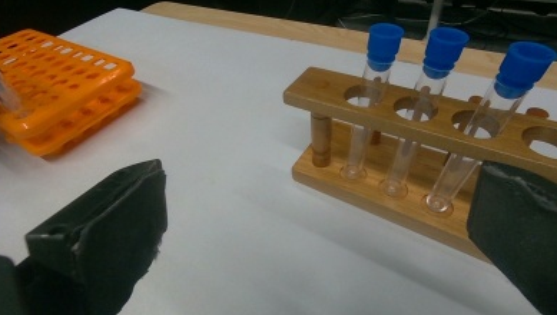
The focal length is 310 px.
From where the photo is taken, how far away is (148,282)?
0.677 ft

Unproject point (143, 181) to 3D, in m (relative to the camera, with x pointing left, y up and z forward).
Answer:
(0.032, -0.006, 0.074)

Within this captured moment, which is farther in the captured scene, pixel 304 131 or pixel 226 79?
pixel 226 79

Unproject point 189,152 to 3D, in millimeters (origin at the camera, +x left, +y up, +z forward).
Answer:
(82, 5, 290)

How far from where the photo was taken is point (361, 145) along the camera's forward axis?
0.655 feet

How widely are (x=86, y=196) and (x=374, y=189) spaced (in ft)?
0.61

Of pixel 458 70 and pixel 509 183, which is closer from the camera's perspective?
pixel 509 183

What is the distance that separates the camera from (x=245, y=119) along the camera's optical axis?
1.032 ft

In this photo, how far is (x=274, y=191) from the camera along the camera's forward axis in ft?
0.81

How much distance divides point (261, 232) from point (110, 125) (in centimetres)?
22.1

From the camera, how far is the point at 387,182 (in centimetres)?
21.3

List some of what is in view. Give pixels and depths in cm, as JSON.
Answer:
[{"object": "wooden rack", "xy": [440, 133], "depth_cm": 15.0}]

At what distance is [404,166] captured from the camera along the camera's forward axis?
19.4cm

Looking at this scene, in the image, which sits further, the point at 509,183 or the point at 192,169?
the point at 192,169

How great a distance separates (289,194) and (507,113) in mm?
149

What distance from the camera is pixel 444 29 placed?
0.14 meters

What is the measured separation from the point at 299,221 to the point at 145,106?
23.4 cm

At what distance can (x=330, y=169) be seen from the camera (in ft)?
0.77
